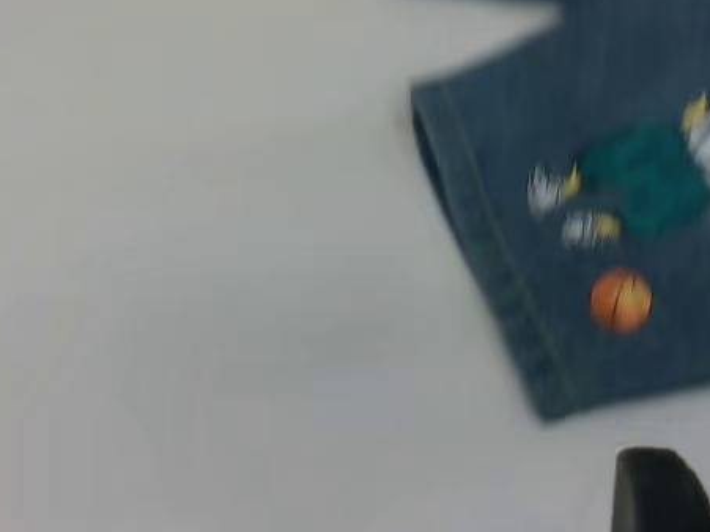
(1) Give me the range from the camera to the surface at column 359, row 304. A rough figure will do.
Solution: approximately 45 cm
(2) How far is the surface at column 704, row 27 from me, looking through this camera? A rough figure will do.
Solution: approximately 49 cm
(3) Depth estimate for the surface at column 293, row 96, please. A rough figure will do.
Solution: approximately 50 cm
